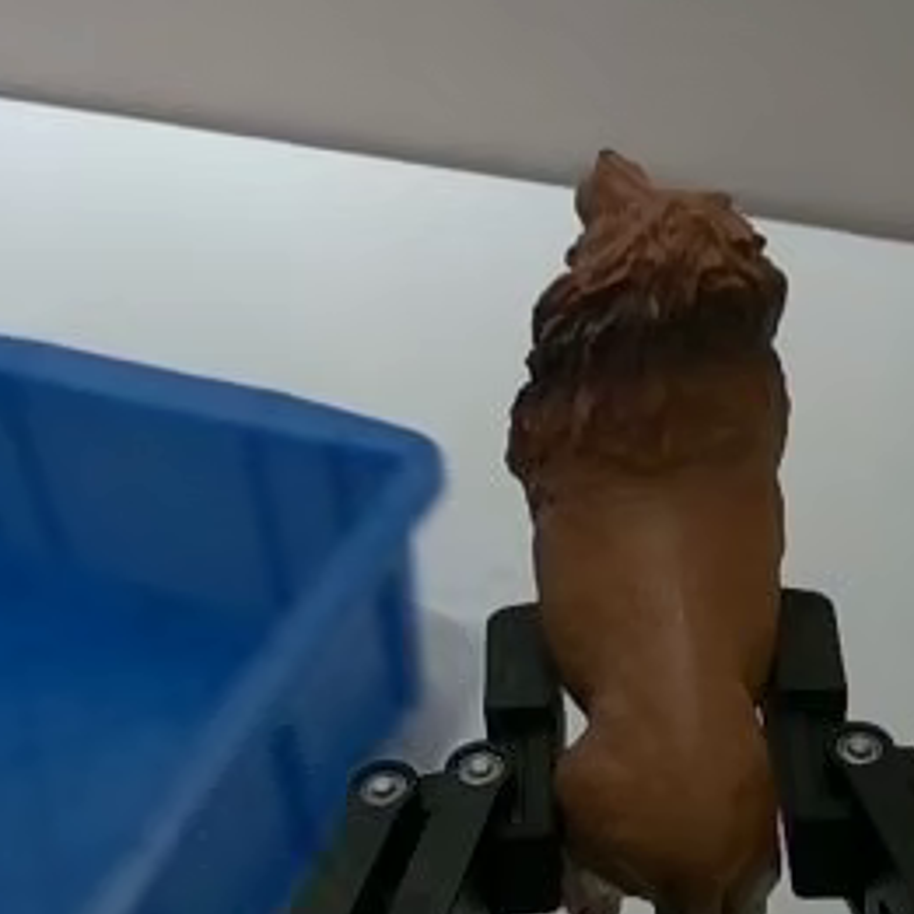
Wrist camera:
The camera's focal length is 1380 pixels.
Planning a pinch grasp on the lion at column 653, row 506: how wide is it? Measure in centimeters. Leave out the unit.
2.9
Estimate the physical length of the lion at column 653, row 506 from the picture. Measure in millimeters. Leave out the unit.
78
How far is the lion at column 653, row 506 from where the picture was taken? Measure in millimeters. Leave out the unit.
156
